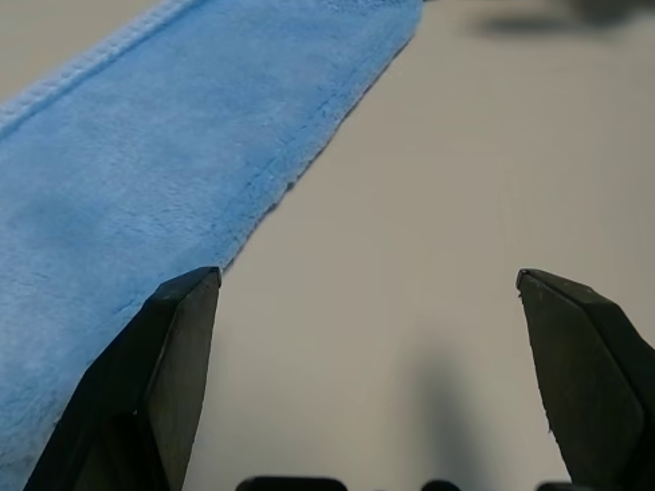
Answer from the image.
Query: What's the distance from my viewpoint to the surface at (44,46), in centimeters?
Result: I'd say 23.7cm.
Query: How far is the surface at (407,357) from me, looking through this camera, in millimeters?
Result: The depth is 160mm.
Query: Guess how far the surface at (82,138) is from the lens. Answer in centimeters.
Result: The camera is 20.1cm from the surface at (82,138).
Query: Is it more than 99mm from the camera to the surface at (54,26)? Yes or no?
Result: yes
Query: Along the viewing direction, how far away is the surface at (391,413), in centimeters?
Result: It's 15.0cm away.
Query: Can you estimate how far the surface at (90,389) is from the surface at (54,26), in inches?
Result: Approximately 9.2in.
